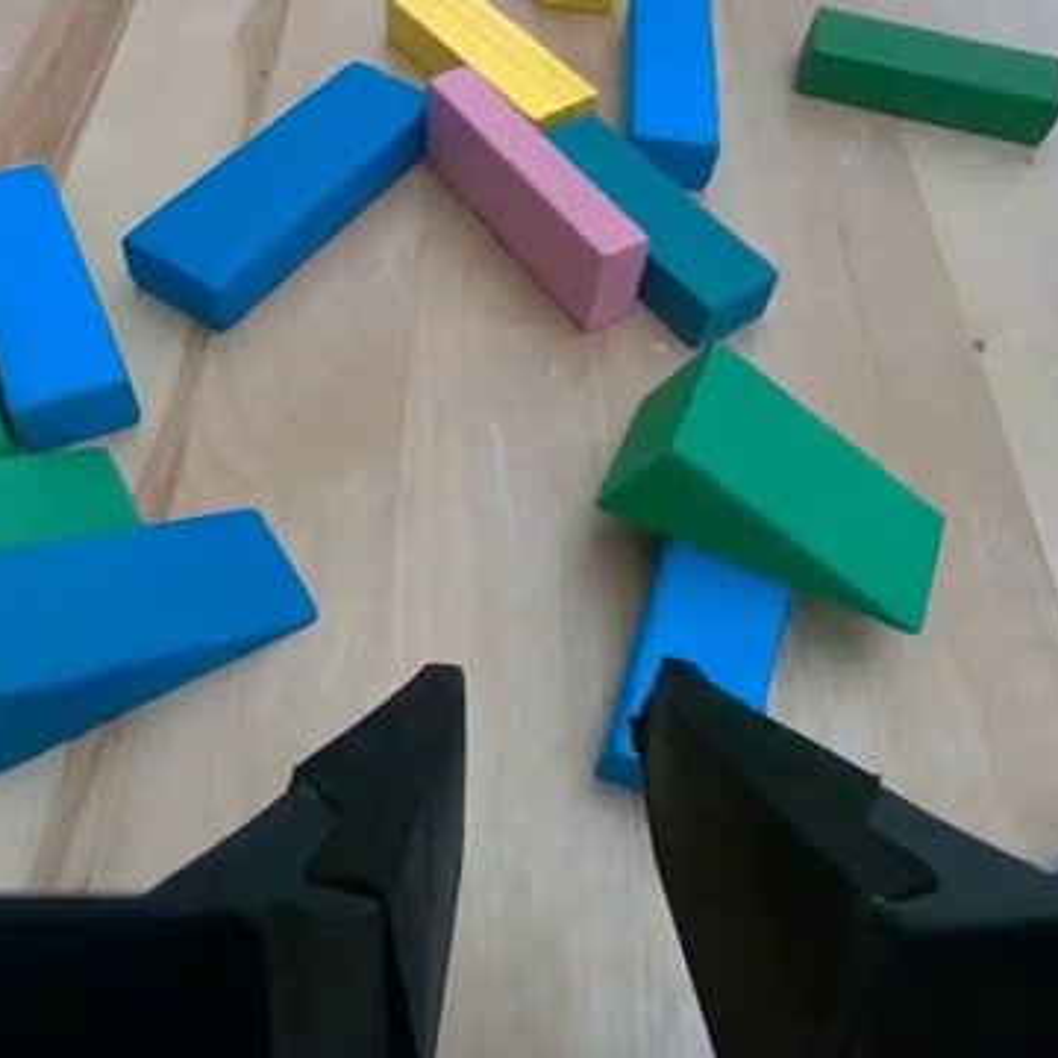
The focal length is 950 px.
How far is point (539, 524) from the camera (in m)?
0.20
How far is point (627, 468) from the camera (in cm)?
18.0
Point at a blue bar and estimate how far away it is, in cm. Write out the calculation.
Location: (674, 121)
Edges: (627, 94), (715, 94)
Apparent size = 715 − 627 = 88 px
Actual size ≈ 2.5 cm
Depth = focal length × actual size ÷ apparent size = 950 × 2.5 ÷ 88 = 27.0 cm
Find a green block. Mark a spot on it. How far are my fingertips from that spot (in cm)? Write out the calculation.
Where the fingertips would meet: at (559, 699), depth ≈ 10.9 cm
Green block: at (739, 474), depth ≈ 16.9 cm
Ahead = object depth − fingertip depth = 16.9 − 10.9 = 6.0 cm
Right of the fingertips ≈ 3.8 cm
Down from the fingertips ≈ -3.0 cm
Distance = √(ahead² + right² + down²) = √(6.0² + 3.8² + (-3.0)²) = 7.7 cm
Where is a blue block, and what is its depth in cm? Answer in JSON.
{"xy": [216, 248], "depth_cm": 21.7}
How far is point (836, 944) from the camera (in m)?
0.06
